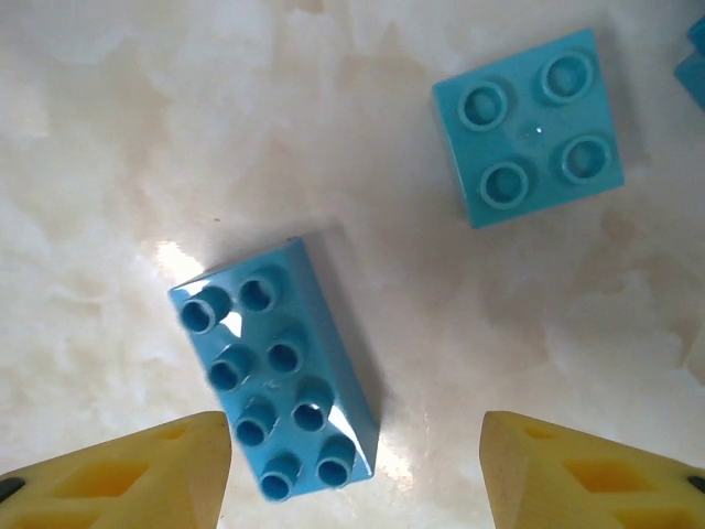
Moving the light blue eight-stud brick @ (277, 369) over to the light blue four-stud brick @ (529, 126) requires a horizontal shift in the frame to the right.
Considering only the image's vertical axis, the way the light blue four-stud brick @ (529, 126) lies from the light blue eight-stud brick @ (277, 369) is up.
